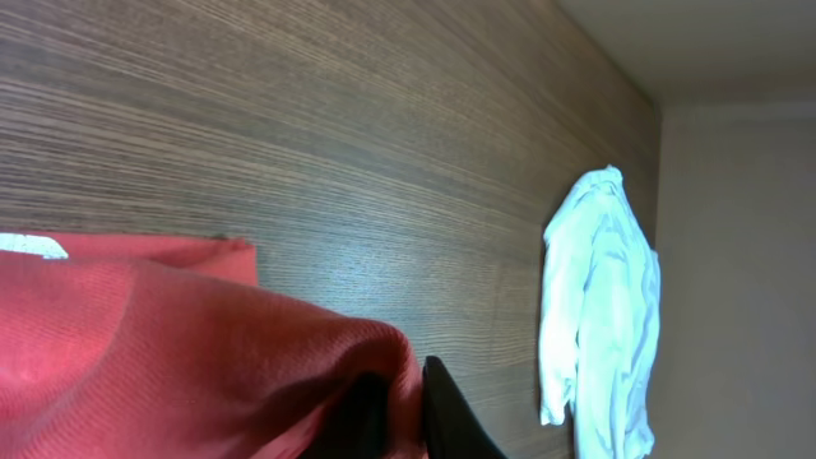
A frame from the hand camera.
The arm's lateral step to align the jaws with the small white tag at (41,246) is 146 mm left.
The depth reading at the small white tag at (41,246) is 163 mm.
